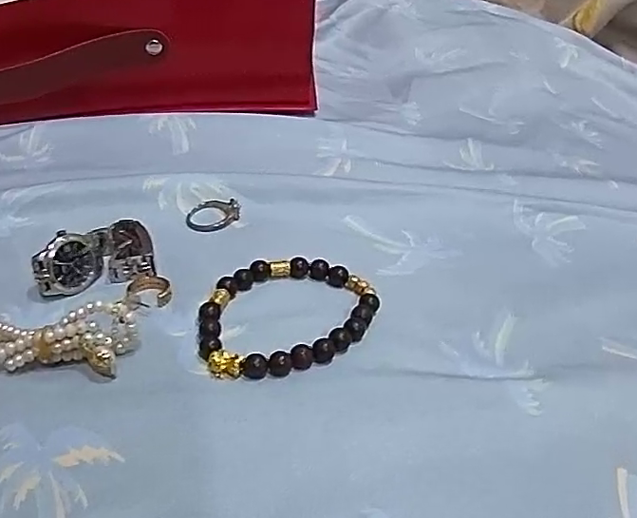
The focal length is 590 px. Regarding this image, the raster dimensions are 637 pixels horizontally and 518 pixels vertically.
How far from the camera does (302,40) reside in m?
0.34

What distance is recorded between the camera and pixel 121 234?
24.0 cm

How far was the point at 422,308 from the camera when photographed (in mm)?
227

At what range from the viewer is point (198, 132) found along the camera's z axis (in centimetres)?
33.8

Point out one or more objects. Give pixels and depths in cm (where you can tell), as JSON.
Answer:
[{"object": "pearls", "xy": [45, 347], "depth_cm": 18.1}, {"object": "bead bracelet", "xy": [287, 316]}, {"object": "silver ring", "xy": [213, 216]}]

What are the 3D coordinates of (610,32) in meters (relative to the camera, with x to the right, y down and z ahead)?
(0.327, -0.277, 0.580)

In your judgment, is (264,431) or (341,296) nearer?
(264,431)

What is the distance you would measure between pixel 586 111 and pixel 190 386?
1.448ft

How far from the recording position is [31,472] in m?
0.15

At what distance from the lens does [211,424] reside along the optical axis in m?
0.17

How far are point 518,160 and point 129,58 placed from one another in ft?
0.80

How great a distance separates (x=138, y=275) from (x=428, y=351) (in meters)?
0.12

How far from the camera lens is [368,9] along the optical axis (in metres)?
0.51

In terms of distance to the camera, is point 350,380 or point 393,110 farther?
point 393,110

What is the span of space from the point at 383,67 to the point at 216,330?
13.30 inches

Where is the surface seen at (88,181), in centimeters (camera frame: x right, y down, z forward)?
(-11.1, -4.3, 27.6)

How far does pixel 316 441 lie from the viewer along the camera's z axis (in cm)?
17.0

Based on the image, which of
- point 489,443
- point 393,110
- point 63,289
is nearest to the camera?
point 489,443
